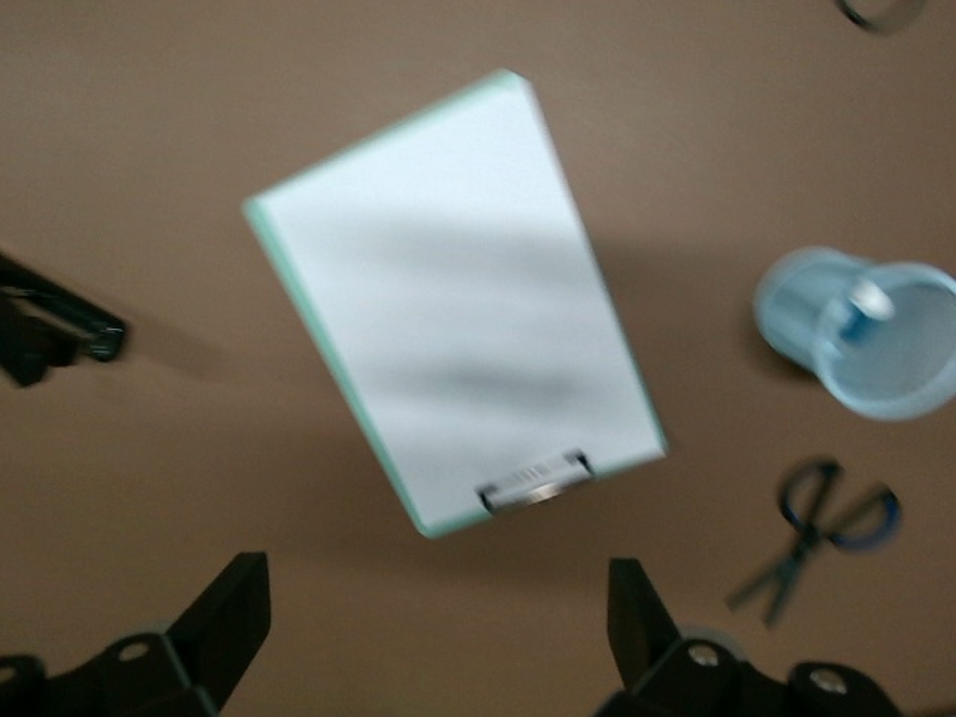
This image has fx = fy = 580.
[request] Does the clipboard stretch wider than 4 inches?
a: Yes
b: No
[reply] a: Yes
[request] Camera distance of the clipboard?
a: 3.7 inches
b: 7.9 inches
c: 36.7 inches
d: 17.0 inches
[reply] d: 17.0 inches
